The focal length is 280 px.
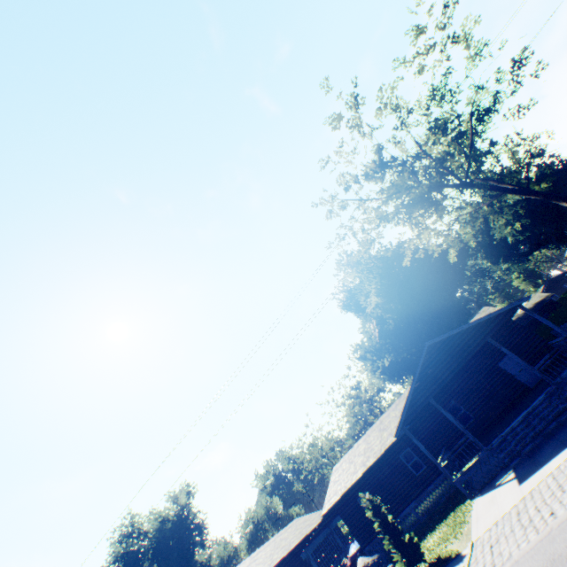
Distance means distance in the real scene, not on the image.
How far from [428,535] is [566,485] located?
34.9 ft

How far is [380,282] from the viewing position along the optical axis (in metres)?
42.7

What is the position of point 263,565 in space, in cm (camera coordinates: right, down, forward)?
(-174, 2470, 2481)

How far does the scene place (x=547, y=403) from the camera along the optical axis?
14305 mm

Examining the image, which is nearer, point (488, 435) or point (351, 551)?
point (488, 435)

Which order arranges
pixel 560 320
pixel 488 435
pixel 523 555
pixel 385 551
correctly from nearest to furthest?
1. pixel 523 555
2. pixel 488 435
3. pixel 385 551
4. pixel 560 320

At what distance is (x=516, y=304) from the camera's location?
16.0 m

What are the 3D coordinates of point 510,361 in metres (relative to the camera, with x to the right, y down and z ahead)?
(15.87, 5.48, 19.80)

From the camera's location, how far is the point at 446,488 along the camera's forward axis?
2177 cm

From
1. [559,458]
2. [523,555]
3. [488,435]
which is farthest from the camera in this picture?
[488,435]

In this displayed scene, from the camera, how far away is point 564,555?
271 inches

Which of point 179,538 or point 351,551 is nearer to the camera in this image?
point 351,551

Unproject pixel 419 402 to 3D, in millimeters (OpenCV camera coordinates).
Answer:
(8499, 7447, 17719)

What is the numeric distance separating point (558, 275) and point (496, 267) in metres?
37.8

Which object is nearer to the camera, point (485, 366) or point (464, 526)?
point (464, 526)

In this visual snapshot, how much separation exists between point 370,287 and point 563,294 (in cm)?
4934

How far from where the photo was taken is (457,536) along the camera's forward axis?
13.0m

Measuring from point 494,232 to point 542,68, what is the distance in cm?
4264

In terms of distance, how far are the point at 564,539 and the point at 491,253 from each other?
59.0m

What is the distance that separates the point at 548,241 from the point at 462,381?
45.0 m

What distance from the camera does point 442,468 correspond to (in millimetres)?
16281

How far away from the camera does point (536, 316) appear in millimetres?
15805

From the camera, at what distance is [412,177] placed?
19.3 meters
